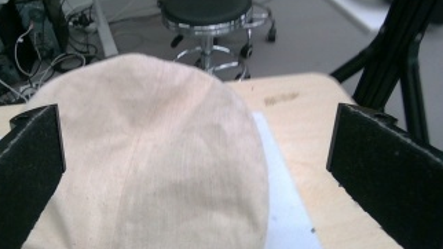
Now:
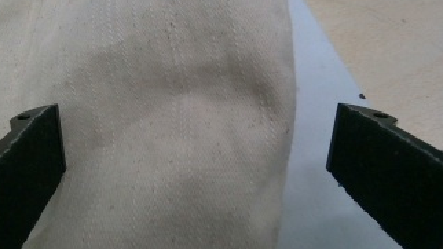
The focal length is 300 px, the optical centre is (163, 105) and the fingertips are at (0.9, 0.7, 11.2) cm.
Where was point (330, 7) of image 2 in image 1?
[303, 168]
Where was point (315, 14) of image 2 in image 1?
[292, 172]
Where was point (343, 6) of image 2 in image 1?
[311, 168]
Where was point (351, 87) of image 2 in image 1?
[306, 223]
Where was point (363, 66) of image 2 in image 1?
[320, 211]
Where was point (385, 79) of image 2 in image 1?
[333, 222]
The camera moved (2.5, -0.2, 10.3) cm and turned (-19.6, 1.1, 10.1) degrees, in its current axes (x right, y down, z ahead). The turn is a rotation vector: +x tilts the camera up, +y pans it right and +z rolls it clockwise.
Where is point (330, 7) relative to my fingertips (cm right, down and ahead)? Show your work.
Same point in image 1: (303, 168)
Lens distortion: small
Corrected for the turn = (303, 168) rotated by (19.6, -1.1, -10.1) degrees = (296, 40)
Shift in x = 296 - 330 = -34 px
Pixels from centre = 296 - 163 = 133 px
Depth = (focal length * move right - pixels from centre * move ahead) / shift = (300 * 2.5 - 133 * 10.3) / (-34) = (750 - 1369.9) / (-34) = -619.9 / (-34) = 18.2 cm
Right of the camera = (x - centre x) * depth / focal length = (330 - 163) * 18.2 / 300 = 10.1 cm
Down from the camera = (y - centre y) * depth / focal length = (7 - 105) * 18.2 / 300 = -5.9 cm
From the fingertips = (right, down, depth) - fingertips = (10.1, -5.9, 18.2) - (0.9, 0.7, 11.2) = (9.2, -6.6, 7.0) cm
Between the fingers? no
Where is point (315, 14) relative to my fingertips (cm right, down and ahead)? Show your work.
Same point in image 1: (292, 172)
Lens distortion: small, but there's too little parallax to triangulate reliably
Depth by eye ~ 17.4 cm
Right of the camera = (x - centre x) * depth / focal length = (315 - 163) * 17.4 / 300 = 8.8 cm
Down from the camera = (y - centre y) * depth / focal length = (14 - 105) * 17.4 / 300 = -5.3 cm
From the fingertips = (right, down, depth) - fingertips = (8.8, -5.3, 17.4) - (0.9, 0.7, 11.2) = (7.9, -6.0, 6.2) cm
Between the fingers? no
